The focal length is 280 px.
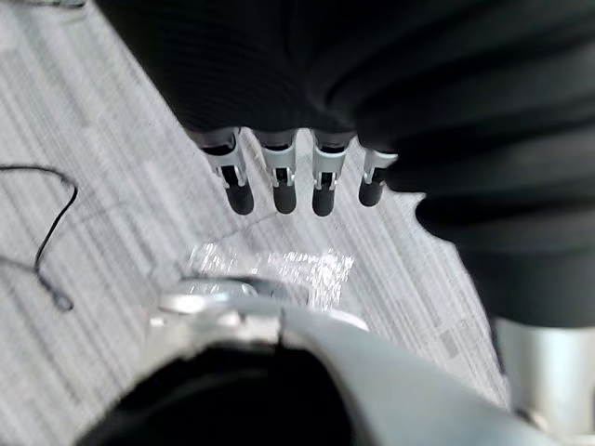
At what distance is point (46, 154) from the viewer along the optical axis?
49.1 cm

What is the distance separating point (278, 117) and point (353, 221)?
52.0cm

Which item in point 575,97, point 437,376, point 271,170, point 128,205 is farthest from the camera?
point 128,205

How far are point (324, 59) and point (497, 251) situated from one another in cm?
5.4

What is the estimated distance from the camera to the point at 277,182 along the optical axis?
0.170 metres

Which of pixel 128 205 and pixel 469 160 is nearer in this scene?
pixel 469 160

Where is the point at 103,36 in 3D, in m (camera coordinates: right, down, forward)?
(-0.376, -0.363, 0.522)

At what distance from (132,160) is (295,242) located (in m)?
0.339

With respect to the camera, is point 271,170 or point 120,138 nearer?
point 271,170

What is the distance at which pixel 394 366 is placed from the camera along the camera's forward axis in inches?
4.07

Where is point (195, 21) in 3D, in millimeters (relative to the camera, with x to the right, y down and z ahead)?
(-23, -45, 60)

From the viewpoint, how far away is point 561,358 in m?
0.071

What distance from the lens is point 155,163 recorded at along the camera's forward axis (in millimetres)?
529

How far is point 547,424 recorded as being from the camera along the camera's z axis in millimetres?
74

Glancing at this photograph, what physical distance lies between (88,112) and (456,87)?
0.651 metres

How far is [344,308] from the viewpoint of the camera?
1.901 feet

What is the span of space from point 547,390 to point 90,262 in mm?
611

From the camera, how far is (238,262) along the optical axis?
55.4 centimetres

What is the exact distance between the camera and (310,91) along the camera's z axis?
6.7 cm

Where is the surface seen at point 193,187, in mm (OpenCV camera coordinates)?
(-216, -86, 545)

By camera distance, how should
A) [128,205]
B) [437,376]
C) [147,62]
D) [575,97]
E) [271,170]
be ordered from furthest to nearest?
[128,205], [271,170], [437,376], [147,62], [575,97]

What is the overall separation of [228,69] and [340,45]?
0.031 m

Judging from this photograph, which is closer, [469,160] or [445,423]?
[469,160]
